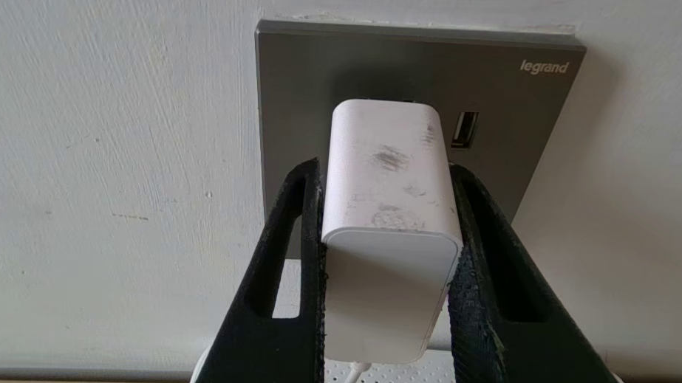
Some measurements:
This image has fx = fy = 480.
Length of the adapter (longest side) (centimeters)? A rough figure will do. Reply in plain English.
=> Approximately 7 cm.
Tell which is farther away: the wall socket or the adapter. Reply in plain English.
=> My answer is the wall socket.
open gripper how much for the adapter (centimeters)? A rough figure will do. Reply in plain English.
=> I'd put it at 3 cm.
